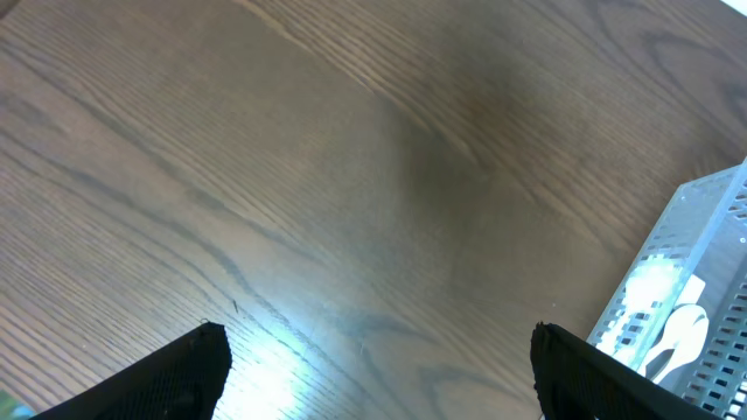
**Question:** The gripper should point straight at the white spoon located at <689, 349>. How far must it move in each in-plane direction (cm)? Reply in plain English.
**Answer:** 31.7 centimetres to the right and 22.1 centimetres down in the gripper's own frame.

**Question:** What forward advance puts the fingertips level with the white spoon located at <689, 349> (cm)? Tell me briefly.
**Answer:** Something like 20.9 centimetres.

